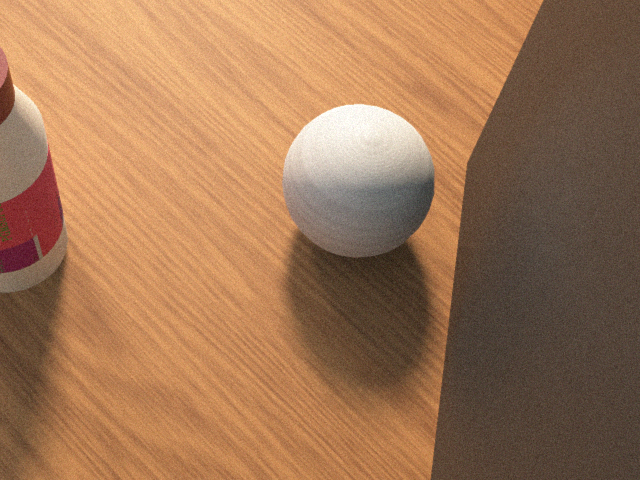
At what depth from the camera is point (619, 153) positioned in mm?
191

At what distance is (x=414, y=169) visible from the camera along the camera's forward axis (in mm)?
316

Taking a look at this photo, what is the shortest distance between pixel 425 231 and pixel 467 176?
0.032m

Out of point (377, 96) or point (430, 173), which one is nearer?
point (430, 173)

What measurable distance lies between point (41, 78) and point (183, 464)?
6.89 inches

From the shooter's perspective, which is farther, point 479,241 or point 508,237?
point 479,241

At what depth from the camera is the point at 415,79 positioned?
40.4 centimetres

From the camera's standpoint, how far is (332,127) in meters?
0.317

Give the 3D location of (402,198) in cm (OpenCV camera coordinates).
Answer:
(2.9, -1.4, 31.4)

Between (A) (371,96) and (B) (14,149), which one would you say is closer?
(B) (14,149)

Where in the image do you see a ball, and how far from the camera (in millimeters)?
(358, 180), 309 millimeters

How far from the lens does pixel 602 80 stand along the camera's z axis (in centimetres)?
21.5

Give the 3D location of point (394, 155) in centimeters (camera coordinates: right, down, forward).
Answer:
(2.6, -2.9, 31.2)

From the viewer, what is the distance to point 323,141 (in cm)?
31.5

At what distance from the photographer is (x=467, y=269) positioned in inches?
13.01

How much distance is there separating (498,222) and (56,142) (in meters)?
0.180

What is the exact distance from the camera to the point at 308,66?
399 millimetres
